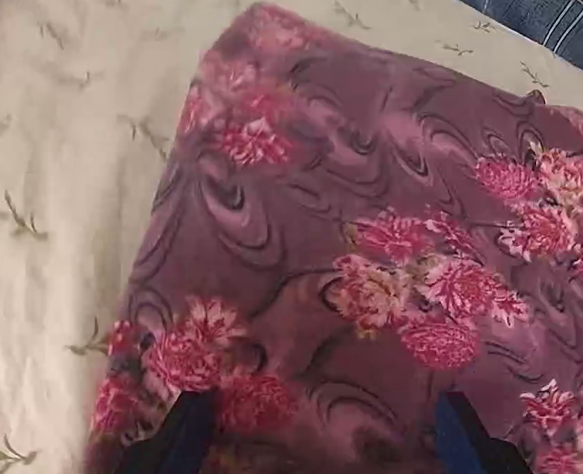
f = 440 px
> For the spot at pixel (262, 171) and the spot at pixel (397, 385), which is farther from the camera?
The spot at pixel (262, 171).
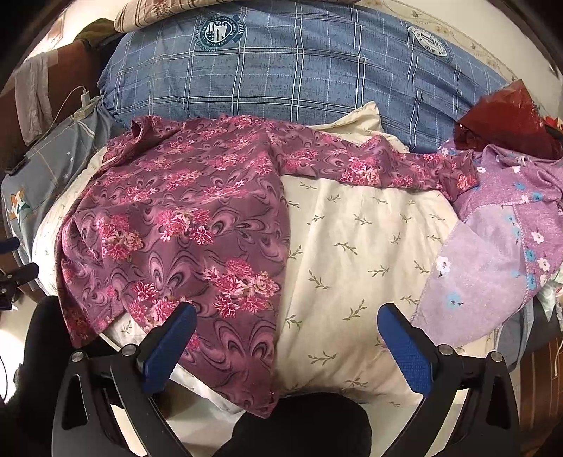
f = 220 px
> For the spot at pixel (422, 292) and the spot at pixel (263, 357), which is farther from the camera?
The spot at pixel (422, 292).
